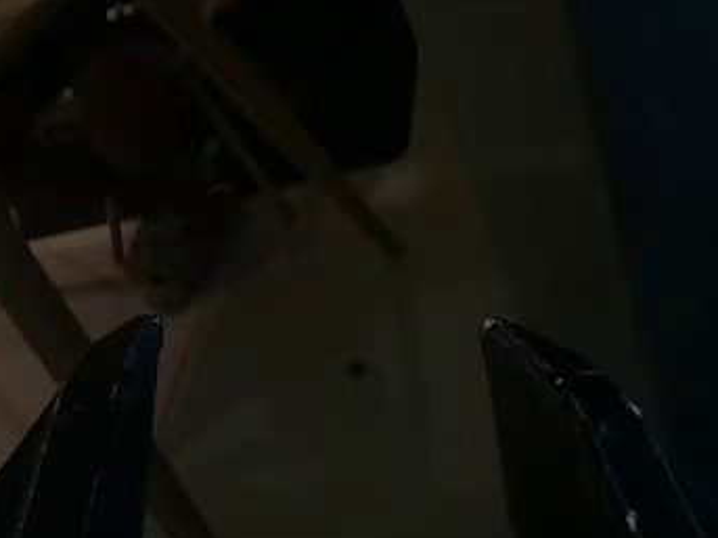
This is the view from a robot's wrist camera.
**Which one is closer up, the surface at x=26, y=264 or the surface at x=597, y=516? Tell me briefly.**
Looks like the surface at x=597, y=516.

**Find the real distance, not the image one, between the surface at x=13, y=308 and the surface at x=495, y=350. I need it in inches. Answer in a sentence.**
I'd say 25.1 inches.

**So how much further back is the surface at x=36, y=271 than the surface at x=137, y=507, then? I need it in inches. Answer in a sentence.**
It's 23.2 inches farther away.

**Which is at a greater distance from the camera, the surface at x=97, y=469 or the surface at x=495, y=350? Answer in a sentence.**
The surface at x=495, y=350 is farther.

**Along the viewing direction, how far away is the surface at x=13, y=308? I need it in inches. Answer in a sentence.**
The camera is 26.6 inches from the surface at x=13, y=308.

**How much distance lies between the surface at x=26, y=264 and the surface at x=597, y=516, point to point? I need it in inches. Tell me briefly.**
Best guess: 25.6 inches.

